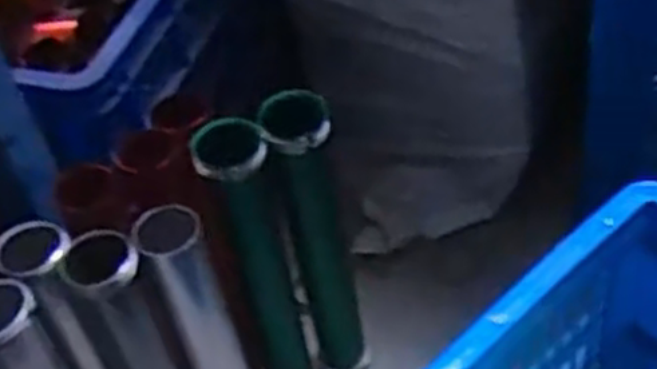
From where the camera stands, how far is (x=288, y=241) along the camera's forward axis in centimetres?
92.0

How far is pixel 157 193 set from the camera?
82.3cm

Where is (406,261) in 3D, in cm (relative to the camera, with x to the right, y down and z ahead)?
(9.1, 9.0, 115.5)

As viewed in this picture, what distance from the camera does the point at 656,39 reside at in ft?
3.077

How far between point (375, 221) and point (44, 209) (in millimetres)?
498

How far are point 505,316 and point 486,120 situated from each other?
1.567ft

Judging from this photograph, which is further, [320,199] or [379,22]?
[379,22]

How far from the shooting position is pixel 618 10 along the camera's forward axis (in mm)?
923

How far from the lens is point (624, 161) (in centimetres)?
104.4

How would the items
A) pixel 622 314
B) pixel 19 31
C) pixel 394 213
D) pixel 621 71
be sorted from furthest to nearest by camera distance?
pixel 394 213 > pixel 621 71 > pixel 19 31 > pixel 622 314

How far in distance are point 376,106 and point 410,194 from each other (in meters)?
0.147

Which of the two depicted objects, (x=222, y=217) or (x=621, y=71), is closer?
(x=222, y=217)

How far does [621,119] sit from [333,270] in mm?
337

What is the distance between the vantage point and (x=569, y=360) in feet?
2.406

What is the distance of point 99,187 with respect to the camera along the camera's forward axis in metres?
0.844

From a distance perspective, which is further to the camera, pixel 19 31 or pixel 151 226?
pixel 19 31

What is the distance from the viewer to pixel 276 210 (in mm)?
897

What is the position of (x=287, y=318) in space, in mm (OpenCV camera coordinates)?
(-41, 132, 966)

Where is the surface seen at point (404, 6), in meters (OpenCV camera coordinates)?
(0.079, -0.184, 1.027)

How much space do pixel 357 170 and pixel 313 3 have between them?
0.229 meters

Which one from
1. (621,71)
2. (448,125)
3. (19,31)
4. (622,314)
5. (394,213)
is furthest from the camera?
(394,213)

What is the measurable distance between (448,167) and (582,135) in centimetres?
19.4

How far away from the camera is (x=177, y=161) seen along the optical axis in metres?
0.824
